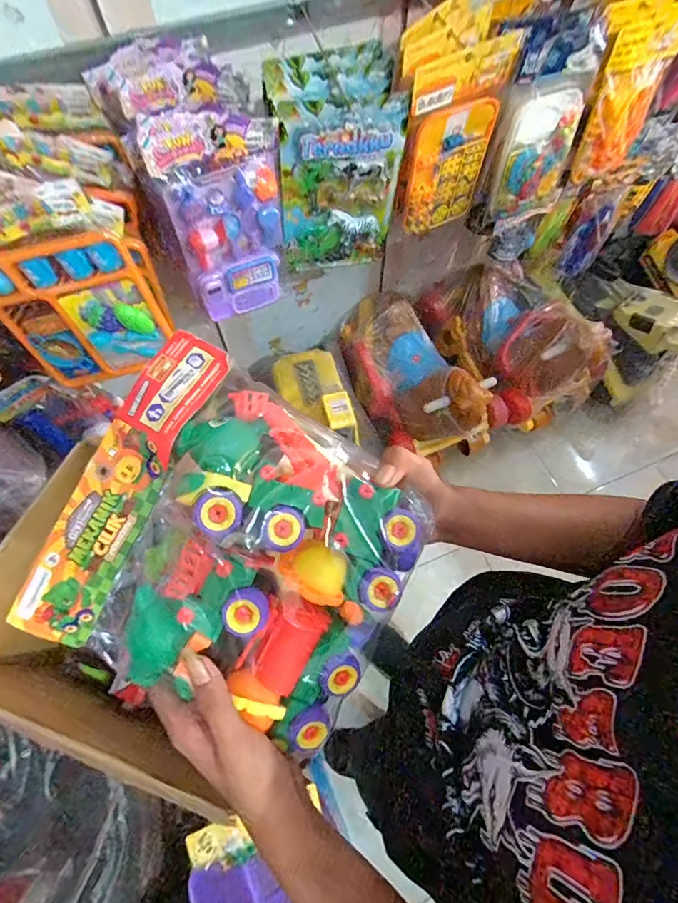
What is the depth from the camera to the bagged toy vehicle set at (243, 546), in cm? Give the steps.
Edges: (292, 409), (128, 704)
Actual size across the view ≈ 26.6 cm
Apparent size = √((292 − 128)² + (704 − 409)²) = 338 px
Focal length ≈ 430 px
Distance = focal length × actual size / apparent size = 430 × 26.6 / 338 = 33.8 cm
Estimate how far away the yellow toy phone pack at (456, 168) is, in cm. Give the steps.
Edges: (478, 42), (415, 234)
Actual size across the view ≈ 42.3 cm
Apparent size = √((478 − 415)² + (234 − 42)²) = 202 px
Distance = focal length × actual size / apparent size = 430 × 42.3 / 202 = 90.0 cm
